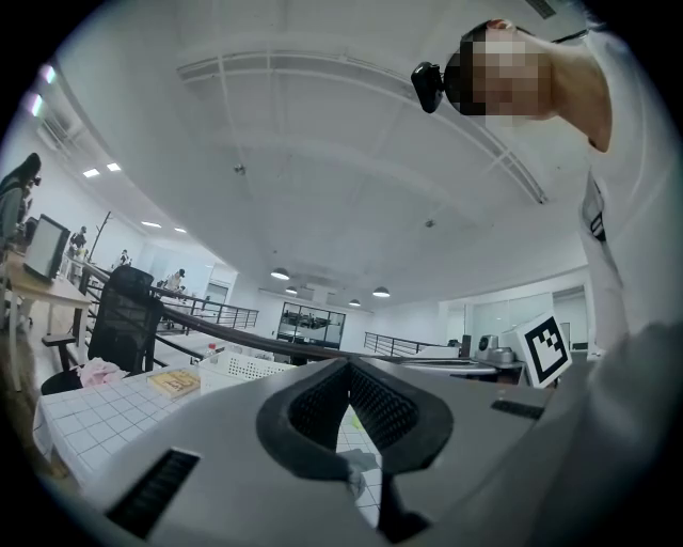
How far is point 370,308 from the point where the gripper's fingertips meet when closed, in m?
7.384

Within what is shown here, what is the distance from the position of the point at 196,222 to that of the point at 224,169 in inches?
45.64

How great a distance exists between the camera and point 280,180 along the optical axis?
2.738m

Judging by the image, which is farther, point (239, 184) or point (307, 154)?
point (239, 184)

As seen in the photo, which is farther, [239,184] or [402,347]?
[402,347]

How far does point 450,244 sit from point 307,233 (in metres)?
3.696

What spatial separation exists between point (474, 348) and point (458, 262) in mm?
2712

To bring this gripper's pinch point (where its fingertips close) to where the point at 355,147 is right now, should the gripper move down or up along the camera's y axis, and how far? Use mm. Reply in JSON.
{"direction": "up", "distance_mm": 1908}

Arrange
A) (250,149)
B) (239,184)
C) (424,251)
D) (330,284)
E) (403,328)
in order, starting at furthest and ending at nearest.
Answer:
1. (330,284)
2. (403,328)
3. (424,251)
4. (239,184)
5. (250,149)

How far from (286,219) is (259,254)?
7.517 ft

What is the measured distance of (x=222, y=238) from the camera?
3.310 meters

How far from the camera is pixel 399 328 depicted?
18.197 feet

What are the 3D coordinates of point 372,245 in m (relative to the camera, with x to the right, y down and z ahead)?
(0.824, -0.799, 4.181)

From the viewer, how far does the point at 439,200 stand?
2.468 m

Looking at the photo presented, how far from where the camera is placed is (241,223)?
369.3cm

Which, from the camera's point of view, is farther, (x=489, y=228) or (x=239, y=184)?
(x=239, y=184)

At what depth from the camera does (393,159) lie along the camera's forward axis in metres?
2.027

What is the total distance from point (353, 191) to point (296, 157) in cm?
117.2

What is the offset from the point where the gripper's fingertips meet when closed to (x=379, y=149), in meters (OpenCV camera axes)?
(0.526, -1.859, 1.807)

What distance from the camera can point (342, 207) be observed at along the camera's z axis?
321.2cm

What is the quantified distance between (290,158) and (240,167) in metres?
0.889

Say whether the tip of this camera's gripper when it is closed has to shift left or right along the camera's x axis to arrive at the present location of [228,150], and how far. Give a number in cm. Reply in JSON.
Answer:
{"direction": "left", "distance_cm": 200.4}

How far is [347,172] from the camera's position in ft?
7.898

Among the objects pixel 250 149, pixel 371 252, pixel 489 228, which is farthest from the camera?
pixel 371 252

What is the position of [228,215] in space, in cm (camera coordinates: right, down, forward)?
(-261.2, -138.6, 313.5)

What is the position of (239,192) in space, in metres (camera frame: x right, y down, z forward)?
(-2.319, -1.867, 3.040)

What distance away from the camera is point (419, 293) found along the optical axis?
15.200 ft
